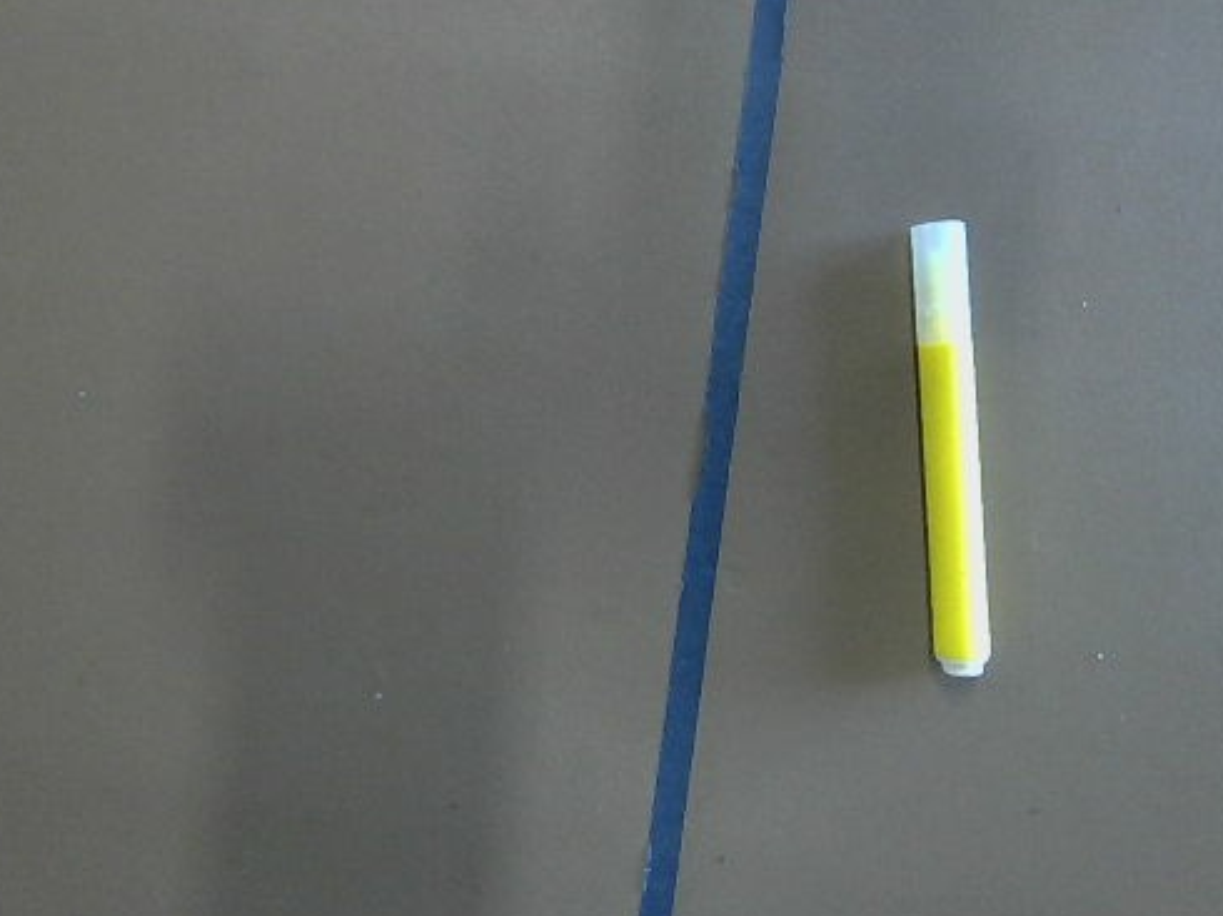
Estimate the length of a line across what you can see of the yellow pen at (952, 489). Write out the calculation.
Actual size: about 13.2 cm
Endpoints: (937, 223), (963, 677)
Apparent size = sqrt((963 - 937)^2 + (677 - 223)^2) = 455 px
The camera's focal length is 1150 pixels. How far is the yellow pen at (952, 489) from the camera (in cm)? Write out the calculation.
Depth = focal length * actual size / apparent size = 1150 * 13.2 / 455 = 33.4 cm
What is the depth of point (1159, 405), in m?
0.34
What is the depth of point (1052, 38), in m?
0.34
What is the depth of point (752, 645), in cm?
34.9
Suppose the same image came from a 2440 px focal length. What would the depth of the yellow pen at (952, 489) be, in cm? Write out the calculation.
Depth = focal length * actual size / apparent size = 2440 * 13.2 / 455 = 70.8 cm
